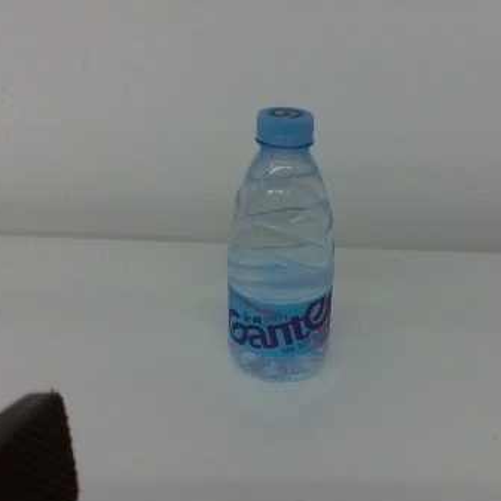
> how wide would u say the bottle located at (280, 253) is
Approx. 62 mm.
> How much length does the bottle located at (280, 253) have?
Approx. 168 mm.
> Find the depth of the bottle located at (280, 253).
Approx. 390 mm.
